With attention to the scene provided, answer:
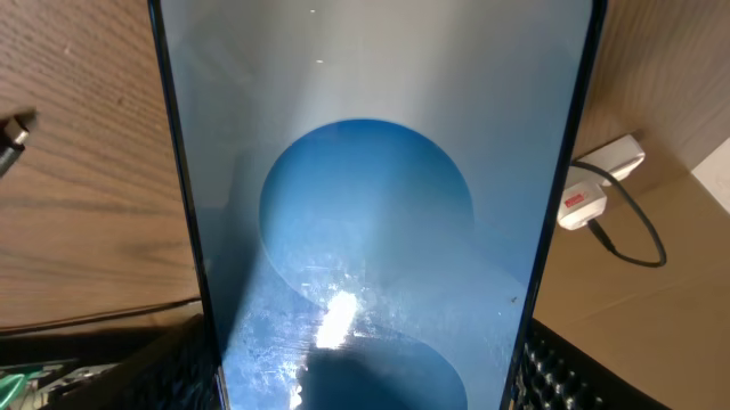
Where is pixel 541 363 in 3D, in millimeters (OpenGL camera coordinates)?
(37, -34, -79)

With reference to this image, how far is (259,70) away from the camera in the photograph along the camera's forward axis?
0.07 m

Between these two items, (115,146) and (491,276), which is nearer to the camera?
(491,276)

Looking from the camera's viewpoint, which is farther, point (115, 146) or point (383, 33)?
point (115, 146)

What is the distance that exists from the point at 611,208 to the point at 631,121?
0.46m

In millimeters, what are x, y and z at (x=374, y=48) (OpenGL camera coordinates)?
(1, 27, -64)

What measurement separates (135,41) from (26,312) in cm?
25.0

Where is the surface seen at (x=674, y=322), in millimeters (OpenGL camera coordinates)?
(545, -209, -651)

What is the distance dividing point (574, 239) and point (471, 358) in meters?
0.78

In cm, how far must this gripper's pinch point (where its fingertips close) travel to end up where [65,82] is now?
12.9

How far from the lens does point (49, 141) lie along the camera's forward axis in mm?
142

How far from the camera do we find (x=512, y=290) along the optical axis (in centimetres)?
8.0

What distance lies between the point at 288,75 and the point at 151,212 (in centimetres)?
17.9

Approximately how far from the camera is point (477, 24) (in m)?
0.06

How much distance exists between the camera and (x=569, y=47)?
62mm

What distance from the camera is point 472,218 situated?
0.243ft

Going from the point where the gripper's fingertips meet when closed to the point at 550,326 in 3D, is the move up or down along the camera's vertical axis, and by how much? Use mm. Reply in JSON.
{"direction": "down", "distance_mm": 205}

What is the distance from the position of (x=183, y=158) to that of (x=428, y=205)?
49 millimetres

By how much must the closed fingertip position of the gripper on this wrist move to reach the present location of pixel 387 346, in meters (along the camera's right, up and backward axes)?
(0.005, 0.001, 0.009)

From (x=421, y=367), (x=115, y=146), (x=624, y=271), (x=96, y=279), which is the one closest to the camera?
(x=421, y=367)

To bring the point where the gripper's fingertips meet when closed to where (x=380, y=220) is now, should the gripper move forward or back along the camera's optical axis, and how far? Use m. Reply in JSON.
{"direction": "back", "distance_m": 0.020}

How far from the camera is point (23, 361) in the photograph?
0.30 m

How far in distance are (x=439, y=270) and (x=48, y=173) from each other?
0.562 ft

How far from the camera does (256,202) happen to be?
7.5 centimetres

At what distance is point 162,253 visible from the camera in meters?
0.25

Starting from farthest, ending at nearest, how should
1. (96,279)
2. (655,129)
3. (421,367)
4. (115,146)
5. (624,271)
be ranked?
(624,271), (655,129), (96,279), (115,146), (421,367)

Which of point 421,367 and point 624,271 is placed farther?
point 624,271
